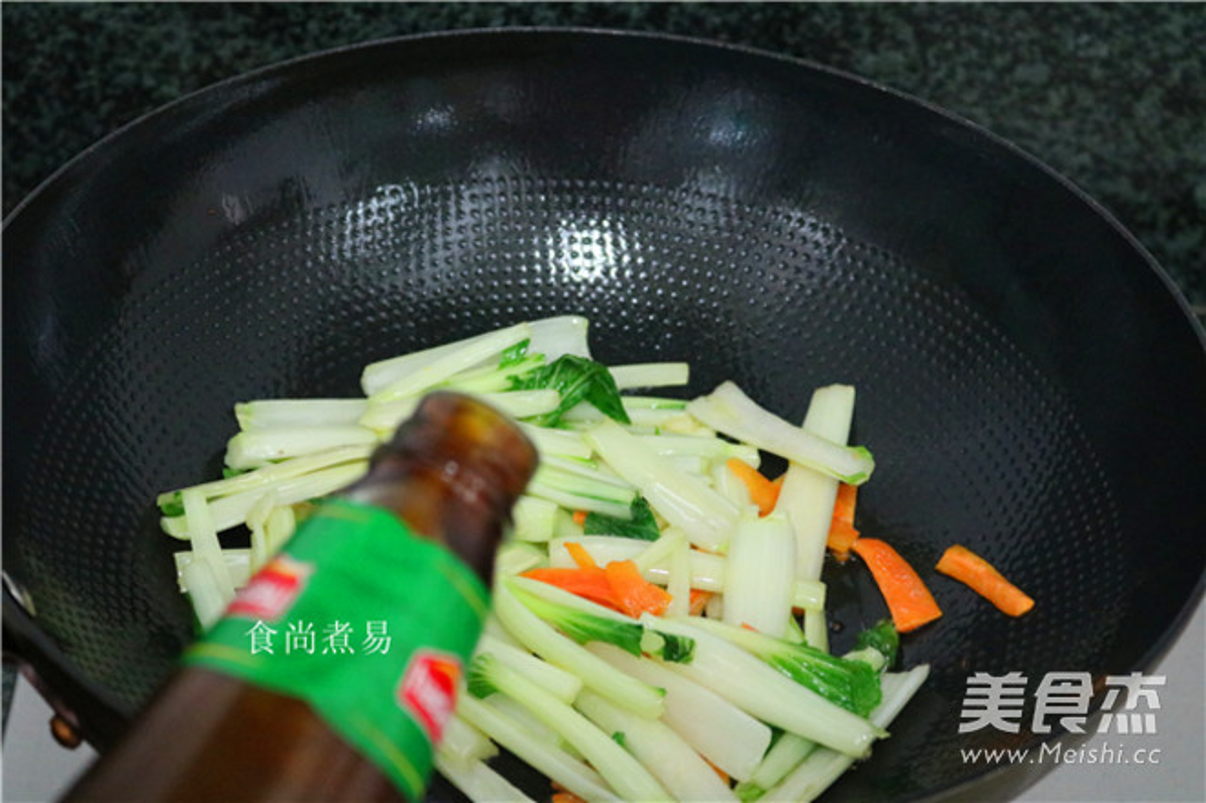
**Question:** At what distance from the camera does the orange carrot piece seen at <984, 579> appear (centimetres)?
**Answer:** It's 55.8 cm away.

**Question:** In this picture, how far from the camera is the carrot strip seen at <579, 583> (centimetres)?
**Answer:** Looks like 54.2 cm.

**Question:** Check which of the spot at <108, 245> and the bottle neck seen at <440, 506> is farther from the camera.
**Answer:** The farther one is the spot at <108, 245>.

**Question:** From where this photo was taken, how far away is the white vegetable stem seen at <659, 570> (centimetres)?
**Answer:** About 55.2 cm from the camera.

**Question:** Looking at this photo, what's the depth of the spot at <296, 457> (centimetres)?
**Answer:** The depth is 56.9 cm.

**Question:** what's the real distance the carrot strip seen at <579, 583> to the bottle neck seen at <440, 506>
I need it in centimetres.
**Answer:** About 17.9 cm apart.

